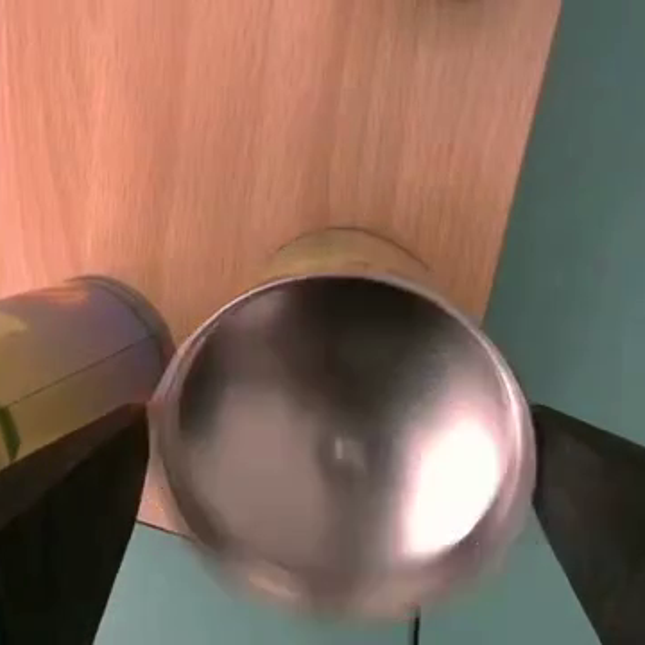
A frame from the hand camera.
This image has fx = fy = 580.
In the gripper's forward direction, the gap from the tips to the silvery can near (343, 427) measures 0.6 centimetres.
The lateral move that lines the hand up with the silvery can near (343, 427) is 0.2 centimetres right.
